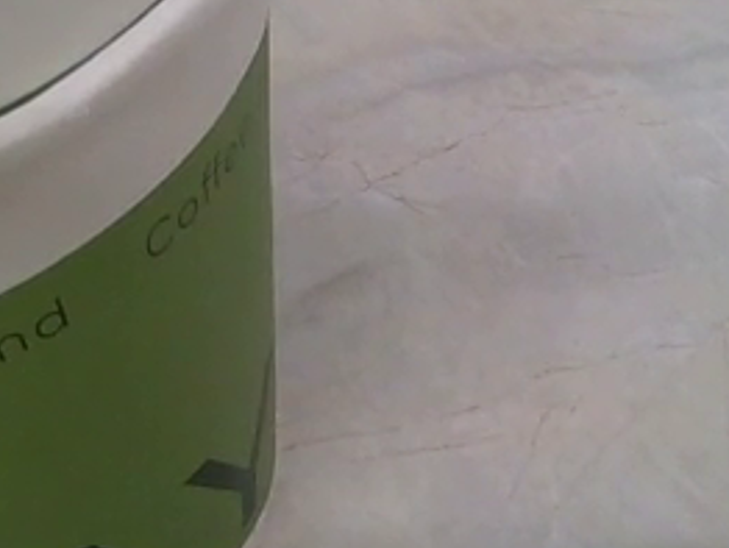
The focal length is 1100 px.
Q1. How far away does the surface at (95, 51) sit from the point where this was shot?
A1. 8.0cm

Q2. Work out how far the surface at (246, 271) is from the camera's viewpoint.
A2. 12.0cm

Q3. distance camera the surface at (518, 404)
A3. 19.0cm

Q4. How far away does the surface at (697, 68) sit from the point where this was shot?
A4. 25.0cm

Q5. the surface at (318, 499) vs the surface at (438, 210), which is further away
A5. the surface at (438, 210)

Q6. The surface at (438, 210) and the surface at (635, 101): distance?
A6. 5.4cm

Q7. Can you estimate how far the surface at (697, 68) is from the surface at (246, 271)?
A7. 16.2cm

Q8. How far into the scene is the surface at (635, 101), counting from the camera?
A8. 24.3cm

